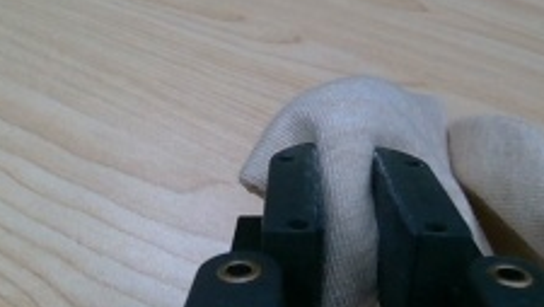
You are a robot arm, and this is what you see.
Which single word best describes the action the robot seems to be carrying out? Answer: Grasping
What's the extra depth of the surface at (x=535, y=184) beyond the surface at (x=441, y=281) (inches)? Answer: 1.7 inches
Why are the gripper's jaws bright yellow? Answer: They aren't bright yellow; the jaws are black.
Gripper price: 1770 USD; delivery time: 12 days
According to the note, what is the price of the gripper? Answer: 1770 USD
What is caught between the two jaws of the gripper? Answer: Pale woven fabric
